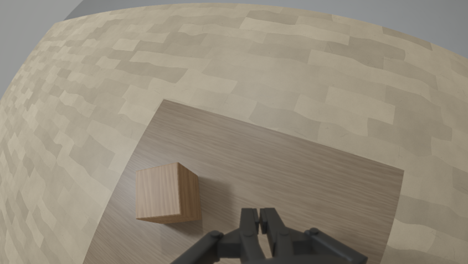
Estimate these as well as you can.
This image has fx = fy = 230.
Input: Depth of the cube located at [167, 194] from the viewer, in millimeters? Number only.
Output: 174
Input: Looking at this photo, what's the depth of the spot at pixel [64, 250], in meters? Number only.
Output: 0.22
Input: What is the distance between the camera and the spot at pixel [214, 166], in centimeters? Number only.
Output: 22
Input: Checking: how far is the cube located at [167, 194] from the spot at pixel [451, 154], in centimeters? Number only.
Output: 28
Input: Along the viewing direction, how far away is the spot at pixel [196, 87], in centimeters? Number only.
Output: 28
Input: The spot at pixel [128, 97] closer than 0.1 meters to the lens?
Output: No
